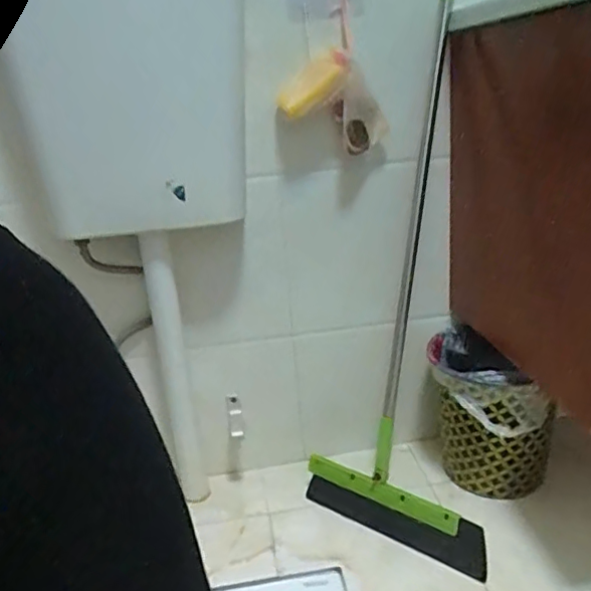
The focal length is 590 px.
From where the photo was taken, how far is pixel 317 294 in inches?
42.85

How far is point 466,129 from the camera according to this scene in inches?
38.09

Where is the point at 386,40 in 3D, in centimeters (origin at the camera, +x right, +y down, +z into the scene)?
(15.5, -43.5, 100.9)

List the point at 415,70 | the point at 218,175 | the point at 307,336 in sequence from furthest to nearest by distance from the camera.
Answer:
the point at 307,336, the point at 415,70, the point at 218,175

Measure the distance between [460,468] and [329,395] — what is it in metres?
0.27

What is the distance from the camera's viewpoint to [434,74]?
3.025 feet

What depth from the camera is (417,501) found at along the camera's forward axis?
951mm

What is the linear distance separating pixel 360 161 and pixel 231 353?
1.424 ft

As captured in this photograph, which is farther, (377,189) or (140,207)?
(377,189)

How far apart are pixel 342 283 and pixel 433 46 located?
0.42 metres

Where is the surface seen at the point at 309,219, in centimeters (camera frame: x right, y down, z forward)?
(2.4, -13.4, 104.6)

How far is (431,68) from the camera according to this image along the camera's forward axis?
928 millimetres

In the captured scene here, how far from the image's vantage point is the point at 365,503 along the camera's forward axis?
1.01 metres

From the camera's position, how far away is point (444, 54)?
3.009 ft

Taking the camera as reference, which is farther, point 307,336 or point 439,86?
point 307,336

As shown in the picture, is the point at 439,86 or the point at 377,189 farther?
the point at 377,189

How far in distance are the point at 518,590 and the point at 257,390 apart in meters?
0.55

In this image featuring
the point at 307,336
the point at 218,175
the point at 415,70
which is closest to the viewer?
the point at 218,175

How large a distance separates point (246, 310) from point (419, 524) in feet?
1.56

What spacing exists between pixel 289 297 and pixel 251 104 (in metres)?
0.34

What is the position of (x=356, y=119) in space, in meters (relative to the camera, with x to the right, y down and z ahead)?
(0.095, -0.275, 0.921)

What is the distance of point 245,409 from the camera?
1150 mm

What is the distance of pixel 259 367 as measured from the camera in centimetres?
113.8
